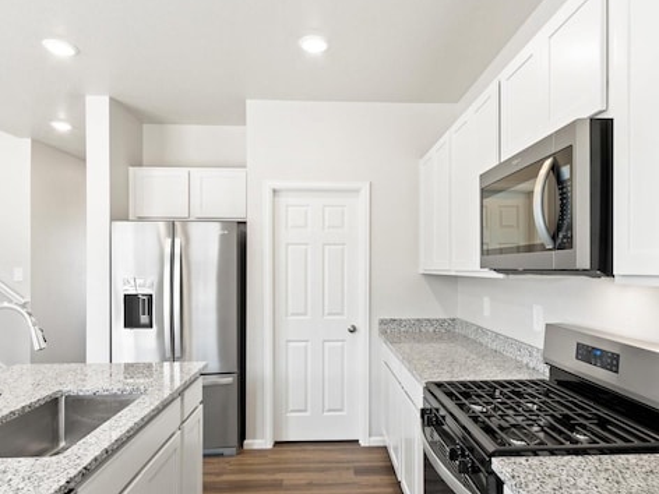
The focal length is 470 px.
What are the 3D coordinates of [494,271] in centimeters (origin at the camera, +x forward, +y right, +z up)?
(207, 73, -11)

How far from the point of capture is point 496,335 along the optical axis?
9.38ft

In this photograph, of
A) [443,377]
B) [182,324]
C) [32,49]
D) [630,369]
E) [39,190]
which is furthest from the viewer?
[39,190]

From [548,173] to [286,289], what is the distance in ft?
8.51

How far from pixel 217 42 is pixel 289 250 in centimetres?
157

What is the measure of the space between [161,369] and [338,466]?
156cm

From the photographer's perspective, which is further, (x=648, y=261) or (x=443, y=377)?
(x=443, y=377)

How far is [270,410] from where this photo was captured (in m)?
3.64

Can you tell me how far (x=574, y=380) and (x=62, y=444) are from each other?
2.10 m

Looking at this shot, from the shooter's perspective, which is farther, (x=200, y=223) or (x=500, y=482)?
(x=200, y=223)

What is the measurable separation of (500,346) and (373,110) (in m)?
2.08

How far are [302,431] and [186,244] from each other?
1.71 metres

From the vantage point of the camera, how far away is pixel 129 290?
3.52m

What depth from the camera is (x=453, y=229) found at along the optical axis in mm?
2752

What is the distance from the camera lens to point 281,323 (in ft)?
12.3

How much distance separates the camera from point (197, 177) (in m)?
4.01

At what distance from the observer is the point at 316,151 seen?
3.77 meters

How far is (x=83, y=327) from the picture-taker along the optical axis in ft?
19.1

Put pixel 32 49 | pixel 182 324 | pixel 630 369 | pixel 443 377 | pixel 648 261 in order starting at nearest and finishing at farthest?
pixel 648 261
pixel 630 369
pixel 443 377
pixel 32 49
pixel 182 324

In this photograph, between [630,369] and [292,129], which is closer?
[630,369]

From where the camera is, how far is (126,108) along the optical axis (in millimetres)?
3958

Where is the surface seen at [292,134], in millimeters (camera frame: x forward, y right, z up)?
(3775, -285, 871)

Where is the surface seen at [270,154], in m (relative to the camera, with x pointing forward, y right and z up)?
(3.76, -0.46, 0.72)
